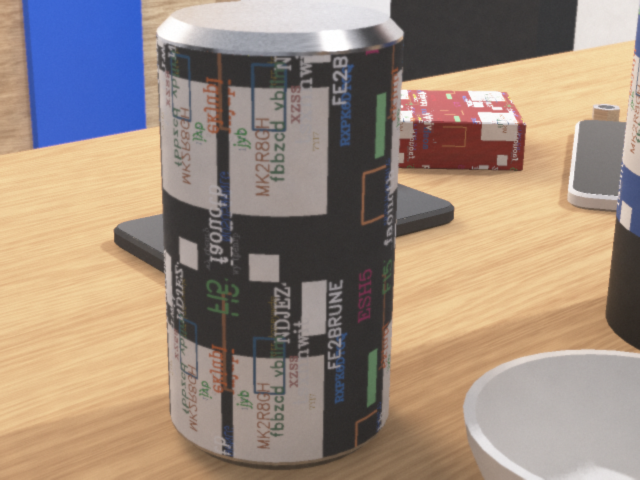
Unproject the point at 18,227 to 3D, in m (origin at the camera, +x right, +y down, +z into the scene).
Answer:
(-0.136, -0.006, 0.499)

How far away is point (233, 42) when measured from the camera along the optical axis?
0.879ft

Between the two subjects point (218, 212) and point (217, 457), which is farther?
point (217, 457)

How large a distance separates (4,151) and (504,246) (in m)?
2.309

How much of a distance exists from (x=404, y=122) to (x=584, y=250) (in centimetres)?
14.5

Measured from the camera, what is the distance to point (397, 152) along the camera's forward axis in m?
0.300

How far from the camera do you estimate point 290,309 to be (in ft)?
0.946

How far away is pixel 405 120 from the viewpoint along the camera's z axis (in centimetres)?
58.9

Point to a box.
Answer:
(460, 131)

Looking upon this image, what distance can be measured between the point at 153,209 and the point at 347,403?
245mm

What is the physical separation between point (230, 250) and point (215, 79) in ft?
0.145

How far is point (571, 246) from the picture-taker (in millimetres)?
485

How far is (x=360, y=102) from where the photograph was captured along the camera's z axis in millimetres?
277

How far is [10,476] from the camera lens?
30.4 cm

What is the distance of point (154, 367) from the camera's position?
1.208 feet

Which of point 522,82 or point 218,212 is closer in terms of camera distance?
point 218,212

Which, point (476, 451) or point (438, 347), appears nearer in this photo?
point (476, 451)

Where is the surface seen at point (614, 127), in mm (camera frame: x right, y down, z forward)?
(176, -67, 658)
